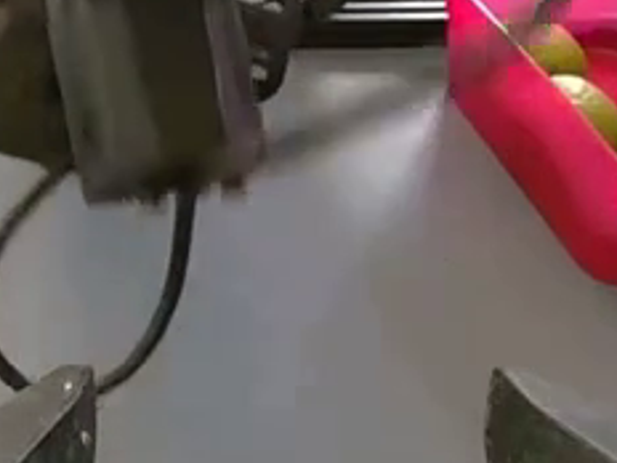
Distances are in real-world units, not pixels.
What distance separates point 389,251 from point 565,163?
8.3 cm

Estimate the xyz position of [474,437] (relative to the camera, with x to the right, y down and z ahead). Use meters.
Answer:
(0.060, 0.076, 0.324)

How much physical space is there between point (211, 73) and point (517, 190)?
243 millimetres

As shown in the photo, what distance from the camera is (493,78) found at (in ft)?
1.390

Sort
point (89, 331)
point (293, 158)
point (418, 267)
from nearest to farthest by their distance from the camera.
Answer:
point (89, 331) < point (418, 267) < point (293, 158)

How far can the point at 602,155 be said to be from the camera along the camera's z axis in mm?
353

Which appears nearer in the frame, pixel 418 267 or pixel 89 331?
pixel 89 331

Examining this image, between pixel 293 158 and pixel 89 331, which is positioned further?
pixel 293 158

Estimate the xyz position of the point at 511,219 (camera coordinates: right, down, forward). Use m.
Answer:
(0.093, -0.005, 0.412)

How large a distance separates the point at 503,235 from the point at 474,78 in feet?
0.288

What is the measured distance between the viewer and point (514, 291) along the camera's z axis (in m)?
0.379

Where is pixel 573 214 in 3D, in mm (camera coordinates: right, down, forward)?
(111, -7, 382)

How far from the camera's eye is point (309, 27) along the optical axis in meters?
0.506

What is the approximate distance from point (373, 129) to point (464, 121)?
0.048 metres

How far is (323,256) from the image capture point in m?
0.388

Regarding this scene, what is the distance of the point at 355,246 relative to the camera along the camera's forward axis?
39.5 centimetres

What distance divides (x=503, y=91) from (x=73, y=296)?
22.1 cm

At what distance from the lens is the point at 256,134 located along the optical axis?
231 millimetres

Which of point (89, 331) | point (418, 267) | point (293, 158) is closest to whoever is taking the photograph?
point (89, 331)

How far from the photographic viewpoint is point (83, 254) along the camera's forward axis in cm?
38.2

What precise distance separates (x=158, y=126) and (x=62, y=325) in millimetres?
164

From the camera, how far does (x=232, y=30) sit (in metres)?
0.228
